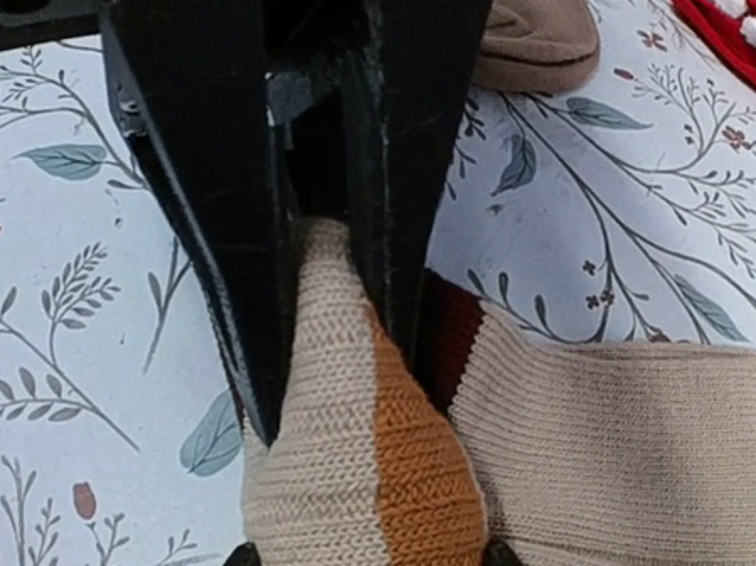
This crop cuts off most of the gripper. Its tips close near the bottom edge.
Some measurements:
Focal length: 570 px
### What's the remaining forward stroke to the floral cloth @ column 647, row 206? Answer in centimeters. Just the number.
9.0

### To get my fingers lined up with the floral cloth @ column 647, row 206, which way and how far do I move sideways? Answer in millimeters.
right 85

